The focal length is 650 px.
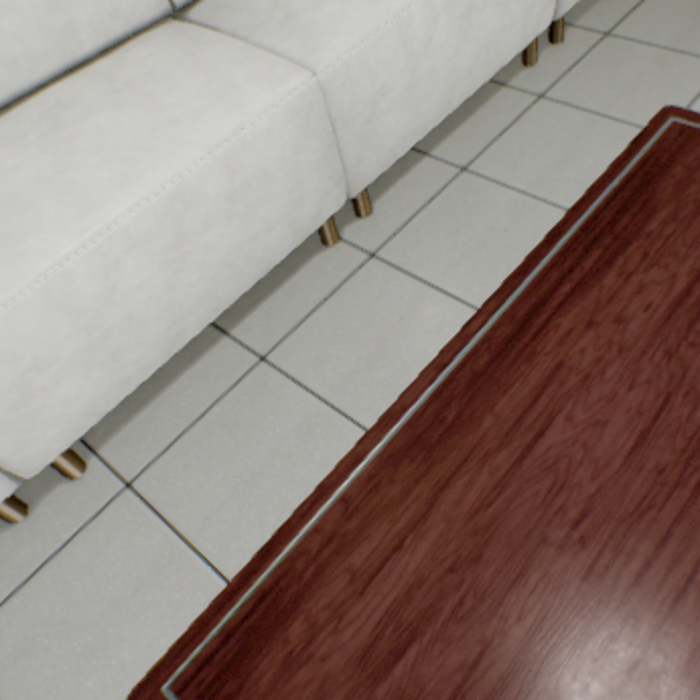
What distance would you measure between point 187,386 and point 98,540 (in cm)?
48

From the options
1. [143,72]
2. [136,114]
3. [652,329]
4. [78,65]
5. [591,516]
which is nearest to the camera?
[591,516]

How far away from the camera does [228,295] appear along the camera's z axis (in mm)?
1867

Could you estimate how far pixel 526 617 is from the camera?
0.88 meters

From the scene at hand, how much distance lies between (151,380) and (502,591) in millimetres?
1377

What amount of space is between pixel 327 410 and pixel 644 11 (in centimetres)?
226

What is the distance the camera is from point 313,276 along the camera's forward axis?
2120mm

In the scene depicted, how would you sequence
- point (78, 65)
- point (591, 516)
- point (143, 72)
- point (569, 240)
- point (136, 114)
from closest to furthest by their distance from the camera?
point (591, 516)
point (569, 240)
point (136, 114)
point (143, 72)
point (78, 65)

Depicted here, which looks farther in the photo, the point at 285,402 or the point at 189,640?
the point at 285,402

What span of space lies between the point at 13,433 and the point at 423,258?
123 cm

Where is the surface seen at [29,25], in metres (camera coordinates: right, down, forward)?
(-0.83, -0.85, 1.77)

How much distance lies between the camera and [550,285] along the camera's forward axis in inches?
47.9

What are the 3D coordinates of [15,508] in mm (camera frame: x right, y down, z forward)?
(-856, 410, 1756)

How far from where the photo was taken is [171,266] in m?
1.66

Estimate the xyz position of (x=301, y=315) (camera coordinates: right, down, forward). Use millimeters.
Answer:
(-143, -106, 2030)

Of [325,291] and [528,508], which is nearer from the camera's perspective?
[528,508]

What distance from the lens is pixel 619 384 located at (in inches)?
41.8

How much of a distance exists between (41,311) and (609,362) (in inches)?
46.6

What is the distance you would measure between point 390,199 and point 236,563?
1.31m

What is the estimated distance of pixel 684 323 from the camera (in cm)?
110

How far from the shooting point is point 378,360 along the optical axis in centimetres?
187

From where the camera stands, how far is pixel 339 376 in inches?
73.3
